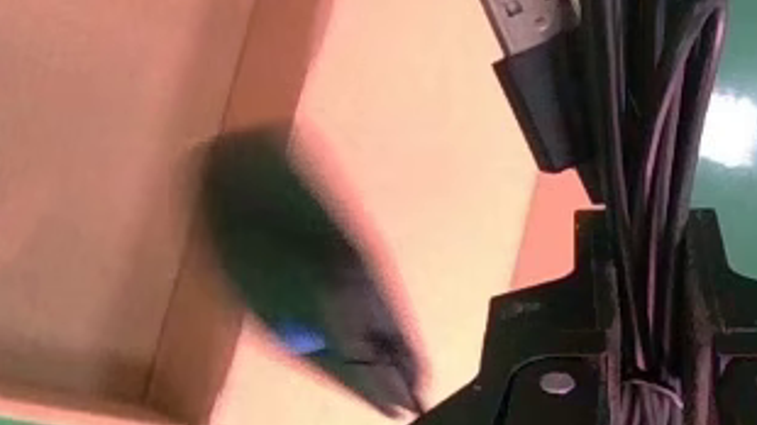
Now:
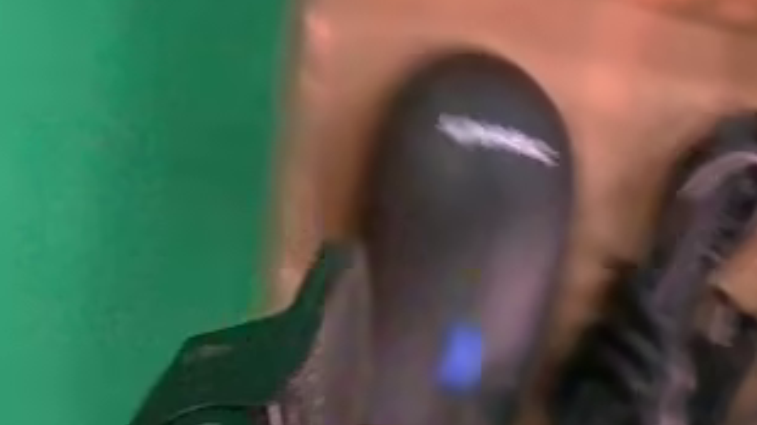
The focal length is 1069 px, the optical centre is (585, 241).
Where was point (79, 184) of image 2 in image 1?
out of view
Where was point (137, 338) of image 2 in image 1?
out of view
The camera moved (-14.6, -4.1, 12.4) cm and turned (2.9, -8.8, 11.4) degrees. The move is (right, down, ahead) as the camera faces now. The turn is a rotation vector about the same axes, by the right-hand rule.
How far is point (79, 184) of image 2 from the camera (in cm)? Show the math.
In image 1: out of view, so can't triangulate
Depth ≈ 24.5 cm
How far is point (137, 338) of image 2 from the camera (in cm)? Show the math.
In image 1: out of view, so can't triangulate
Depth ≈ 24.7 cm
